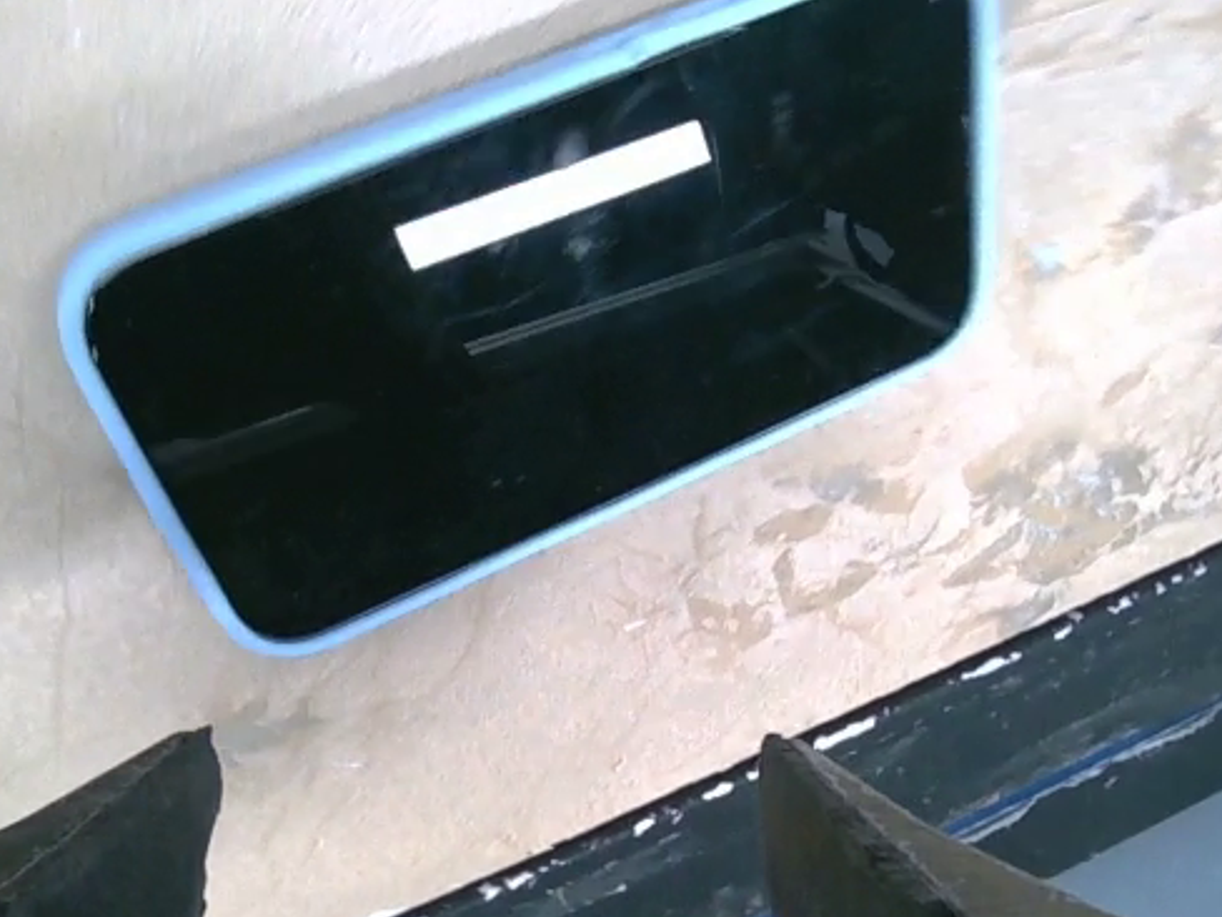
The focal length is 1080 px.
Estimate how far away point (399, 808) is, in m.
0.23
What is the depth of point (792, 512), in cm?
22.8
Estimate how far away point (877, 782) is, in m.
0.29
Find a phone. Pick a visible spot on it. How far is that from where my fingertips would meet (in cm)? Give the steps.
Where the fingertips would meet: pixel (487, 755), depth ≈ 14.8 cm
Phone: pixel (451, 331), depth ≈ 17.3 cm
Ahead = object depth - fingertip depth = 17.3 - 14.8 = 2.5 cm
Right of the fingertips ≈ -0.7 cm
Down from the fingertips ≈ -6.4 cm
Total distance = √(ahead² + right² + down²) = √(2.5² + (-0.7)² + (-6.4)²) = 6.9 cm
